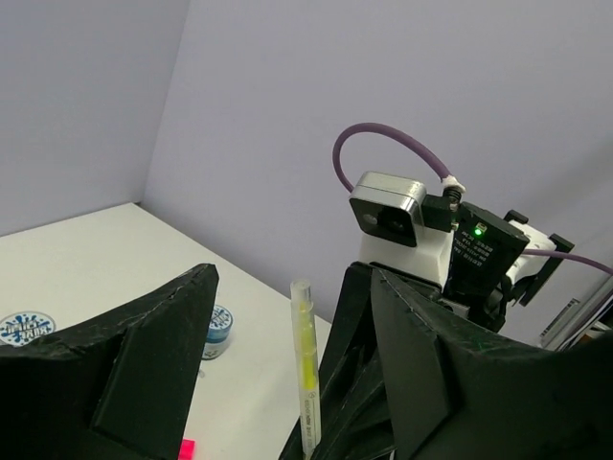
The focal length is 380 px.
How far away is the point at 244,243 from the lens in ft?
3.054

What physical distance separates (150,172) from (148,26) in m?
0.357

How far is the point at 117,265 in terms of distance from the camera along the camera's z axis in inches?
29.21

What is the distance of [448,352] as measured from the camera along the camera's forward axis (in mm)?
70

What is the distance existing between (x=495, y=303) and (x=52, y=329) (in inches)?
20.76

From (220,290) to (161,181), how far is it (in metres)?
0.358

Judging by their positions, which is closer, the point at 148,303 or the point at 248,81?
the point at 148,303

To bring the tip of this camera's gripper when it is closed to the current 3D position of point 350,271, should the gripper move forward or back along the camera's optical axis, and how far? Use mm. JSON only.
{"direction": "forward", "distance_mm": 88}

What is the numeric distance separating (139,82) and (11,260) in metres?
0.425

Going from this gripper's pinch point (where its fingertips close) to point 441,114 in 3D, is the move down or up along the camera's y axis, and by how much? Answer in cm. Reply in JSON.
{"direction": "up", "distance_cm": 23.8}

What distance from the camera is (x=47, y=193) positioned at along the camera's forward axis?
28.78 inches

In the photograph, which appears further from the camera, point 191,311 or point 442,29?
point 442,29

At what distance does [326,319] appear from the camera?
0.911 meters

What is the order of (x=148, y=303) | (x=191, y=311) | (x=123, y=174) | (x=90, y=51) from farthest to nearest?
1. (x=123, y=174)
2. (x=90, y=51)
3. (x=191, y=311)
4. (x=148, y=303)

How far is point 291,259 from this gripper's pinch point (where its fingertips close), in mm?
749

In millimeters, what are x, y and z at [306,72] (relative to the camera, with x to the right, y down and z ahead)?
(-1, -328, 763)

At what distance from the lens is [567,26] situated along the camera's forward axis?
1.936ft

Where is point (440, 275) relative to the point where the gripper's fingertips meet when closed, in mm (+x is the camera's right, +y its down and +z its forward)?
(87, 9, 77)

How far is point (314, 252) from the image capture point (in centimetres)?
87.1

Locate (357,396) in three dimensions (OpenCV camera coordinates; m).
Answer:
(0.027, 0.086, 0.199)

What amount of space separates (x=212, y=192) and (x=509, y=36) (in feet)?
2.242

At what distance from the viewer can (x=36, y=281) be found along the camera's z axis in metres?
0.631

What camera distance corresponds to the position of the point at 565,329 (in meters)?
0.706

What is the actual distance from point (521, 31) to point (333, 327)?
2.111ft

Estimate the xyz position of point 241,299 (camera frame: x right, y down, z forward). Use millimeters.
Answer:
(-139, 141, 810)

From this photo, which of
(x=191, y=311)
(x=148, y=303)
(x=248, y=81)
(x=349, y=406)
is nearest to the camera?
(x=148, y=303)

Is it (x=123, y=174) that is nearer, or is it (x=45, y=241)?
(x=45, y=241)
